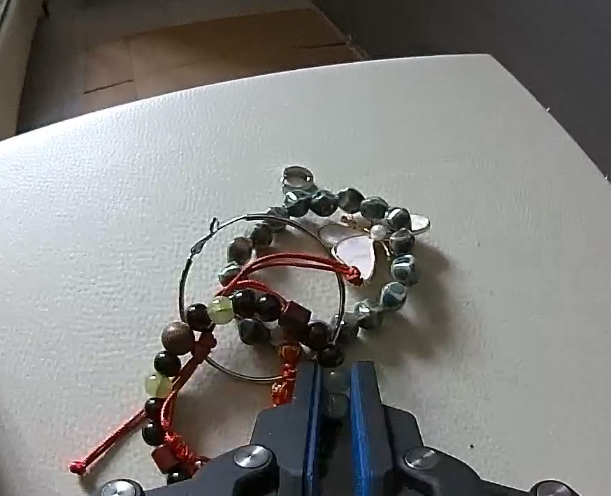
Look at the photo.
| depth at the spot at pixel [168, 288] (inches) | 5.4 |
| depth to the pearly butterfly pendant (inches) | 5.6 |
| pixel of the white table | [539, 336] |
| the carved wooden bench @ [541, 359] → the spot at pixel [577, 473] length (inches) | no carved wooden bench visible |
